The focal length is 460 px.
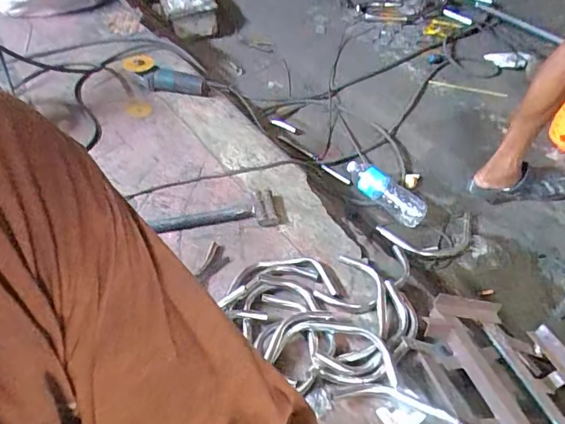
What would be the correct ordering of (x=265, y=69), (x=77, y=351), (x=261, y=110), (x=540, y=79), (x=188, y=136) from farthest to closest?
(x=265, y=69), (x=261, y=110), (x=188, y=136), (x=540, y=79), (x=77, y=351)

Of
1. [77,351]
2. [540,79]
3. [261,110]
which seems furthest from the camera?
[261,110]

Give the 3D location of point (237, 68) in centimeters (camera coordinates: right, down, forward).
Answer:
(-17.4, -55.3, 179.1)

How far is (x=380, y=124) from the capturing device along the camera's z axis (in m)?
1.61

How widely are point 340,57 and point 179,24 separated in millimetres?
670

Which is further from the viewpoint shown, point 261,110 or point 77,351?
point 261,110

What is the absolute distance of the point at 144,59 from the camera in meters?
1.39

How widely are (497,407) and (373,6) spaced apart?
1.80 meters

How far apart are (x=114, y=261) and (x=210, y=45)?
1.91m

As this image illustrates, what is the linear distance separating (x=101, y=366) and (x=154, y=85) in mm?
1347

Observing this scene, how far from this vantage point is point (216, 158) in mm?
1231

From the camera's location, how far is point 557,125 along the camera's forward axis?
1316 millimetres

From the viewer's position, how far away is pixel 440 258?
3.828ft

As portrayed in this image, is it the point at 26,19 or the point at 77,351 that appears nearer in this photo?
the point at 77,351

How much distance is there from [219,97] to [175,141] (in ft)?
0.75

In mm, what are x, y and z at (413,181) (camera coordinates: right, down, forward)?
(384, -90, 1361)

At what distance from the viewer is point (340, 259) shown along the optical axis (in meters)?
0.97

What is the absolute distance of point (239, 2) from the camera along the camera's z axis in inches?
82.41

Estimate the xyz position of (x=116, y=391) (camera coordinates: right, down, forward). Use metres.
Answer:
(-0.079, 0.085, 0.220)

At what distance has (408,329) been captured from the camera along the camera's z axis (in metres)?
0.85

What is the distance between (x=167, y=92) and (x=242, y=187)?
507 mm

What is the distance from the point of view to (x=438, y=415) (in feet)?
2.38
